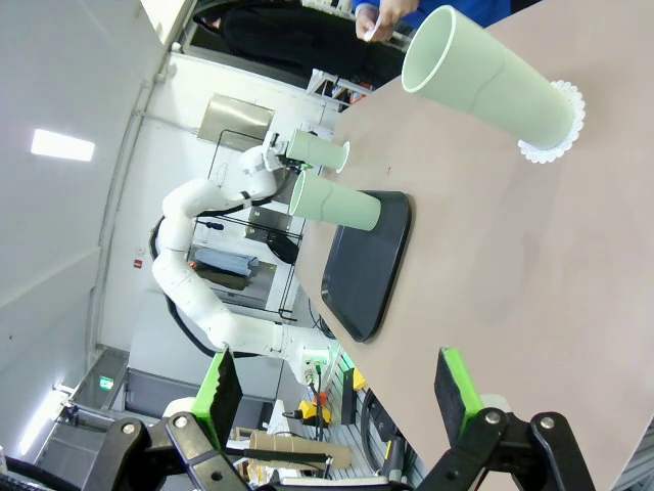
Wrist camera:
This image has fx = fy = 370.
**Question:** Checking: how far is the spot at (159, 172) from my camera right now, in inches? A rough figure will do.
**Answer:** 155 inches.

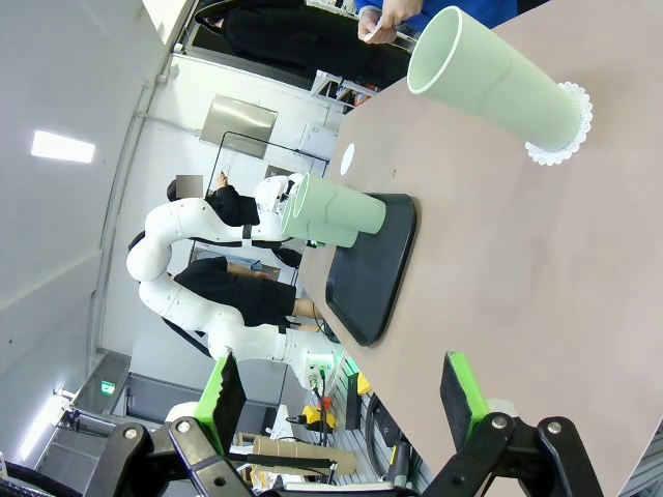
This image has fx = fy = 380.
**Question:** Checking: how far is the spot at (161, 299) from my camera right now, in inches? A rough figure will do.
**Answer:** 40 inches.

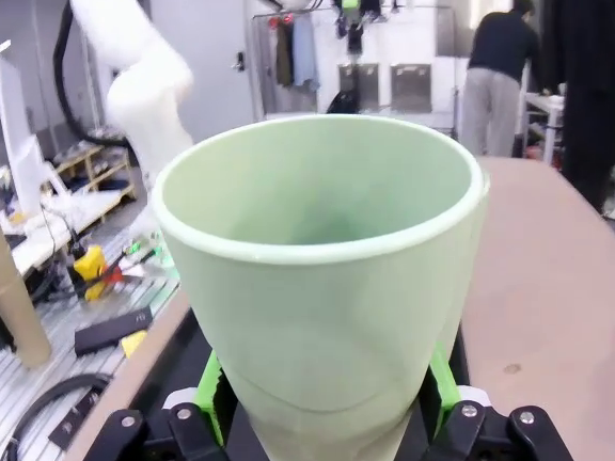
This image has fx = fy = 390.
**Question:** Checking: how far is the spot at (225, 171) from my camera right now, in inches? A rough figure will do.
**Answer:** 4 inches.

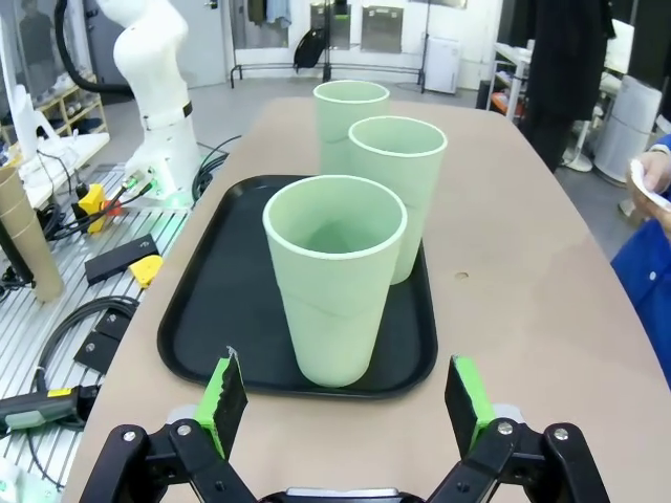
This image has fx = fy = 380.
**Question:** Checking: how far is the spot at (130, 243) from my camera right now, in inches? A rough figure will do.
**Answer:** 26 inches.

